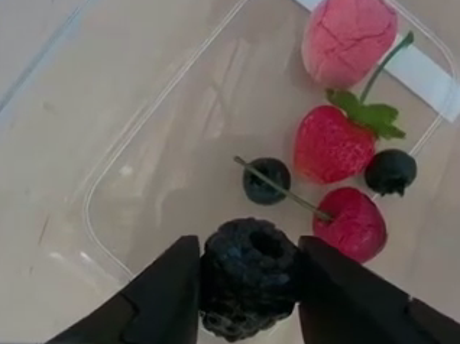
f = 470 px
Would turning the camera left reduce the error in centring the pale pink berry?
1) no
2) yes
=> 1)
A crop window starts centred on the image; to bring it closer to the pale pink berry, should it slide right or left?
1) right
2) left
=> 1)
